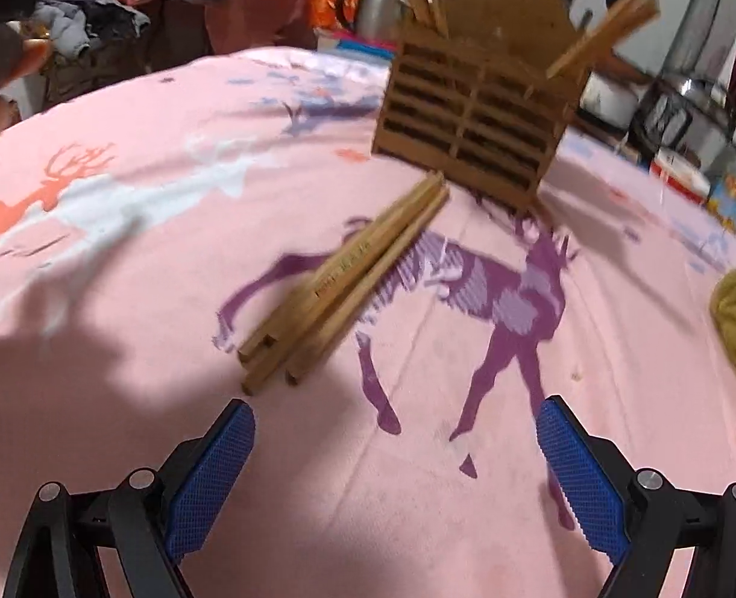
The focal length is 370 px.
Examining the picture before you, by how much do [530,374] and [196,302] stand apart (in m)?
0.161

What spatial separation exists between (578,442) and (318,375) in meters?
0.100

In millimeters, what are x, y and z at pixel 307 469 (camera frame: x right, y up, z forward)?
(-22, -60, 120)

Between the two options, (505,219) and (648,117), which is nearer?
(505,219)

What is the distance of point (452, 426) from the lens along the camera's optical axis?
140 millimetres

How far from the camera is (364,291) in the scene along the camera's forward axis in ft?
0.586

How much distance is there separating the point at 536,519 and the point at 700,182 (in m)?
0.669

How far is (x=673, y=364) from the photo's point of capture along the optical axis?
184 millimetres

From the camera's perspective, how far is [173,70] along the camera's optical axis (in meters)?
0.434

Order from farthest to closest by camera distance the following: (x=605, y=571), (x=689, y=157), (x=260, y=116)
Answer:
(x=689, y=157) > (x=260, y=116) > (x=605, y=571)

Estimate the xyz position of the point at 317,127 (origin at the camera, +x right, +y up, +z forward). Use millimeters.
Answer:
(-49, 157, 314)

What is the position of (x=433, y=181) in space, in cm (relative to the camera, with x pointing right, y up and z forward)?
(4.9, 9.0, 27.0)

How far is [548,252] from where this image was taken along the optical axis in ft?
0.784

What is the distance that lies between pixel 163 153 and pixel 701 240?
0.638 metres

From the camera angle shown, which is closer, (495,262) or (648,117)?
(495,262)

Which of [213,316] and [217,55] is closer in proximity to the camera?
[213,316]

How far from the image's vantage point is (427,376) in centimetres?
15.6

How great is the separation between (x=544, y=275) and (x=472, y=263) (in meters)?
0.051

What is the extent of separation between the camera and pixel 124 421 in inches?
4.51

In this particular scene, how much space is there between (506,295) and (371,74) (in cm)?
43.5

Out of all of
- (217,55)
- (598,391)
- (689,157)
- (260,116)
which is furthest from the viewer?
(217,55)

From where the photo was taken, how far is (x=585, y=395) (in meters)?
0.157

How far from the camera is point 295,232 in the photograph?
206 millimetres
